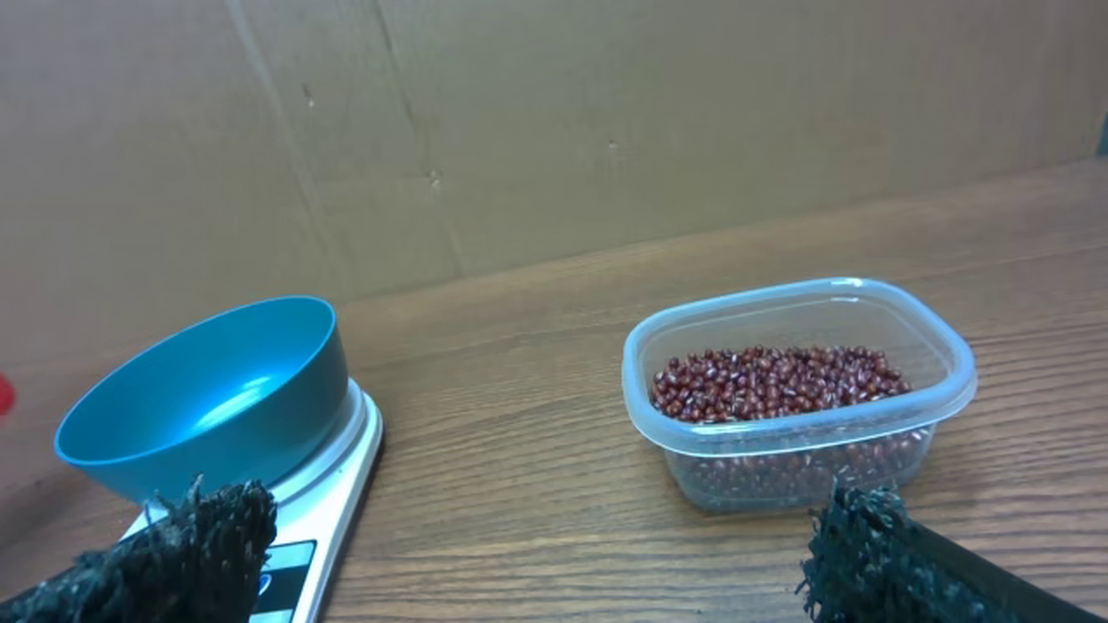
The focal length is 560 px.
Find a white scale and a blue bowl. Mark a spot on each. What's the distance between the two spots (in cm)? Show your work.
White scale: pixel (317, 494), depth: about 34.5 cm
Blue bowl: pixel (232, 364), depth: about 42.7 cm
Gap in the image plane: about 12.2 cm
Depth gap = 42.7 - 34.5 = 8.2 cm
Distance = sqrt(gap in the image plane^2 + depth gap^2) = sqrt(12.2^2 + 8.2^2) = 14.7 cm
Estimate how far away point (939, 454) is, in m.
0.29
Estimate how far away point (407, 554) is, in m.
0.32
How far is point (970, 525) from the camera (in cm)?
25.9
